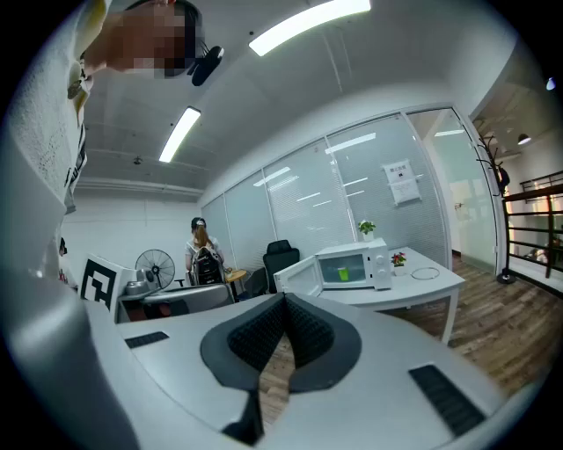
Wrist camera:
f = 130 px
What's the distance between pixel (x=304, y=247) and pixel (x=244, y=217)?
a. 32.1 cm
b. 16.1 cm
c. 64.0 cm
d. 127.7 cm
d.
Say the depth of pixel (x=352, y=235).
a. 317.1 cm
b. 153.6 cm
b.
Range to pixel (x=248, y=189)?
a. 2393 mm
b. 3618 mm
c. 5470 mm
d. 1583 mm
a.
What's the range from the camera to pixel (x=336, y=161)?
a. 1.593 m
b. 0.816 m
a.
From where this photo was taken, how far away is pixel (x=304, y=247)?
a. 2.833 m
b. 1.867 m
b.
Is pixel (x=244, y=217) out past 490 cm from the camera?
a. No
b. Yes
a.
